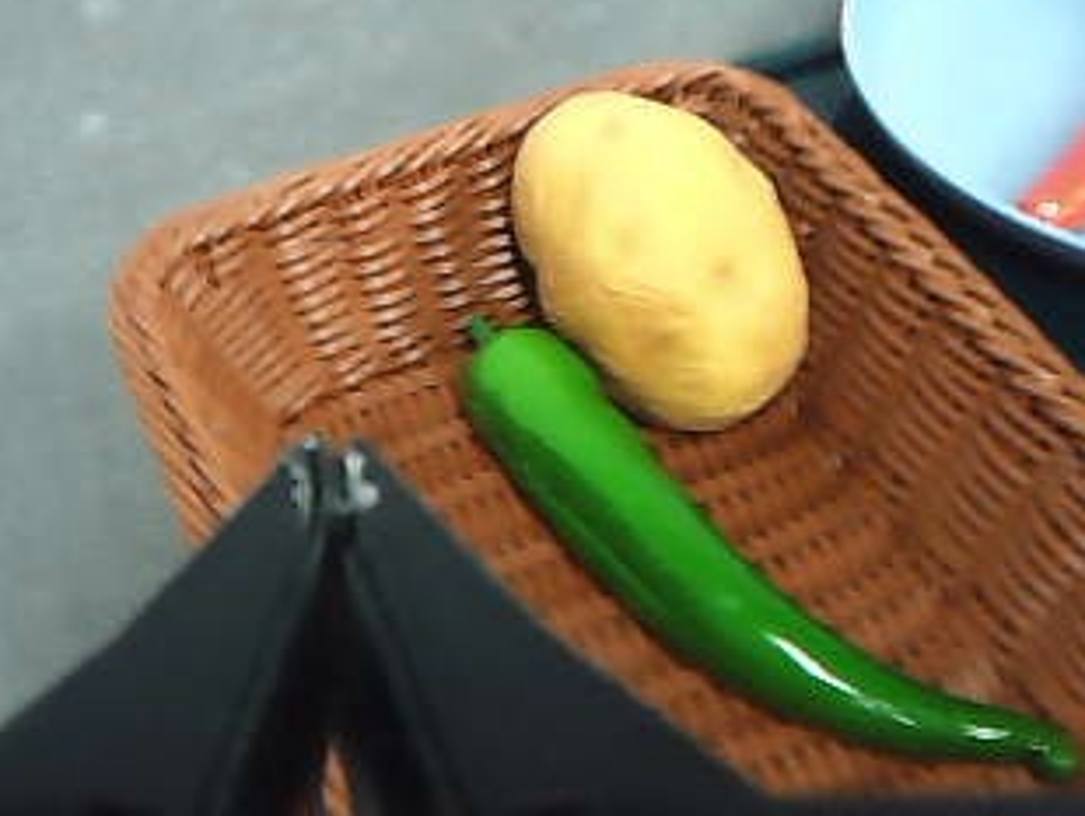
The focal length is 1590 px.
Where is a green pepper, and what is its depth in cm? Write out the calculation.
Position in the image: (558, 432)
Opposite edges: (466, 375), (957, 759)
Size in the image = √((957 − 466)² + (759 − 375)²) = 623 px
Physical size ≈ 13.8 cm
Depth = focal length × physical size ÷ size in the image = 1590 × 13.8 ÷ 623 = 35.2 cm
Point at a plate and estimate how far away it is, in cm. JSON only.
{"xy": [999, 12], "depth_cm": 54.1}
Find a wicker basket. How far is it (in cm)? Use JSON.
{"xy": [939, 488], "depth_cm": 37.4}
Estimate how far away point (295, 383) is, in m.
0.443
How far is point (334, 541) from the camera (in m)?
0.111
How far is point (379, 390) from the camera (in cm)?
44.5
